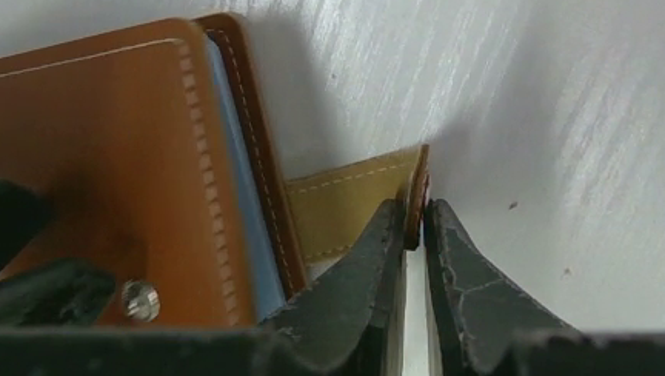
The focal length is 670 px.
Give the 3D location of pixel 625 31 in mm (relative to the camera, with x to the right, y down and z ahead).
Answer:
(63, -33, 133)

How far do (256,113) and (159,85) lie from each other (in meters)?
0.028

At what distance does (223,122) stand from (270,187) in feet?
0.088

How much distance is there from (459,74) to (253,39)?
0.047m

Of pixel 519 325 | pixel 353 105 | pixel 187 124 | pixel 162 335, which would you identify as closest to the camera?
pixel 162 335

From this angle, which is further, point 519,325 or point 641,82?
point 641,82

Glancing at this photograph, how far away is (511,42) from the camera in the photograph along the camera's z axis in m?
0.139

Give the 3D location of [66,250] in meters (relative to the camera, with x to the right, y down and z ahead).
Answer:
(-0.055, 0.013, 0.149)

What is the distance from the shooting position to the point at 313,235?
0.529 ft

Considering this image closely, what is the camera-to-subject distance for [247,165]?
0.150 metres

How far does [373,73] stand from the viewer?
5.83 inches

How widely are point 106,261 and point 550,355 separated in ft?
0.412

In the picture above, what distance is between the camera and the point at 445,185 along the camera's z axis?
0.499 feet

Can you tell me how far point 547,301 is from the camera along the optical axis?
15.5 centimetres

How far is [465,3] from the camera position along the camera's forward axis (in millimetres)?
139

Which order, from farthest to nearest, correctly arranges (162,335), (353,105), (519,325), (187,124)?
(353,105) → (187,124) → (519,325) → (162,335)

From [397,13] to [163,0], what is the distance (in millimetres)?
53

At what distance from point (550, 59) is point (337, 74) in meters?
0.047

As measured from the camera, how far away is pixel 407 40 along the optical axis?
0.144 m

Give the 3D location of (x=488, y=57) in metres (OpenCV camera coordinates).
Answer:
(0.034, -0.028, 0.141)

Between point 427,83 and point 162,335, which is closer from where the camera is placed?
point 162,335

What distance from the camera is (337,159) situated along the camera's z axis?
156 millimetres
